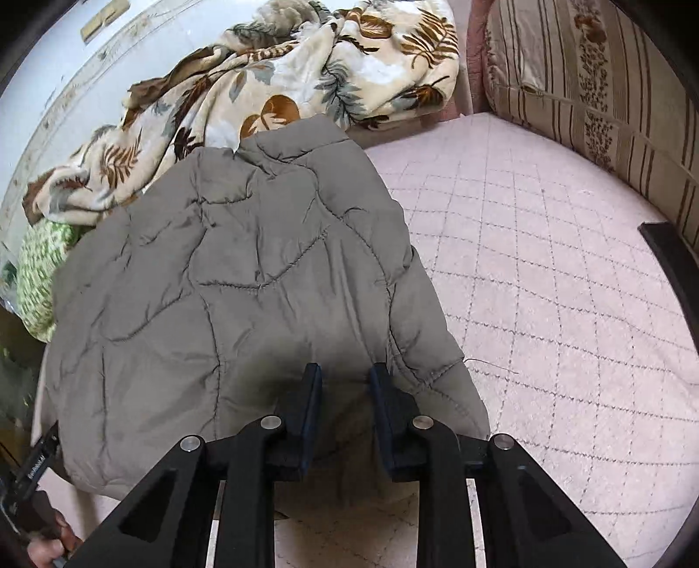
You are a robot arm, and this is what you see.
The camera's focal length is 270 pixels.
Relative to the camera, the surface at 346,71 sits at a depth of 29.6 cm.
In camera coordinates, the surface at 461,385 has a depth of 9.9 cm.
Seen from the camera, the surface at 474,185 lies at a depth of 24.7 cm.
Of the surface at 470,128 and the surface at 183,188, the one farther from the camera is the surface at 470,128.
The camera depth at the surface at 404,224 is 14.0 cm.
The surface at 217,185 has a depth from the camera of 18.7 cm.
The vector from the surface at 461,385 to the surface at 470,128 has a length of 44.0 cm.
